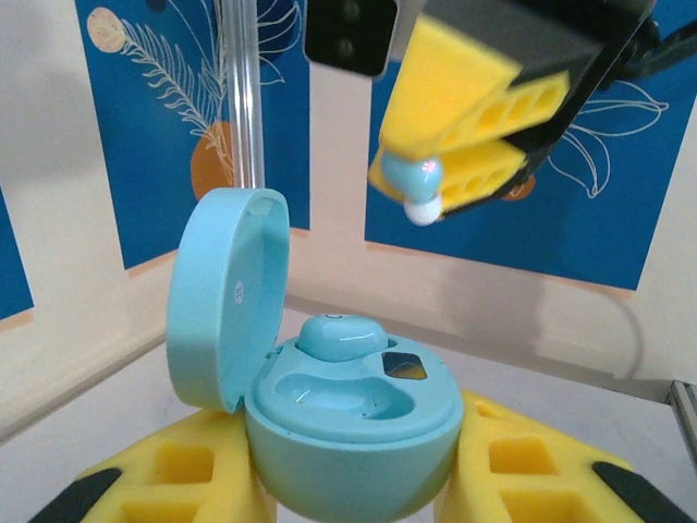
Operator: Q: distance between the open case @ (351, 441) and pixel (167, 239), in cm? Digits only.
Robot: 67.9
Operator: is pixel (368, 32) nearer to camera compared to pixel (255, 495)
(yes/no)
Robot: no
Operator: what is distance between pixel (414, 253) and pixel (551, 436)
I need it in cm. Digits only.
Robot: 66.3
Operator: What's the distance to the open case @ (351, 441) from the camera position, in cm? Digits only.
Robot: 6.1
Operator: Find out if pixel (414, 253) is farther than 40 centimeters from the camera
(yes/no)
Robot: yes
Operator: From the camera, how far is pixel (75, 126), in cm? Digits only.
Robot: 51.2
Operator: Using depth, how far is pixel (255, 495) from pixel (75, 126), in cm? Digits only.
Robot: 58.0
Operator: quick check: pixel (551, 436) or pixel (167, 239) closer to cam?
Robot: pixel (551, 436)
